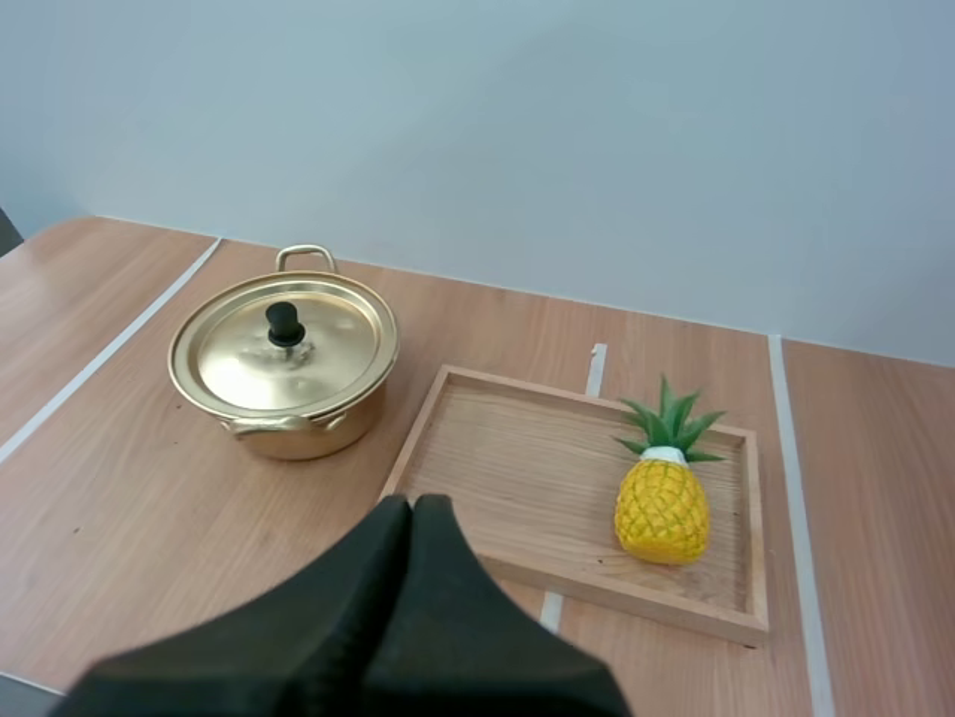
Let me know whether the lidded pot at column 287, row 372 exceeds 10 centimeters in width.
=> Yes
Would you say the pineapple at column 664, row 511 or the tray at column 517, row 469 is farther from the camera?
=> The tray
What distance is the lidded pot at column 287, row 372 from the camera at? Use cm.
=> Roughly 42.6 centimeters
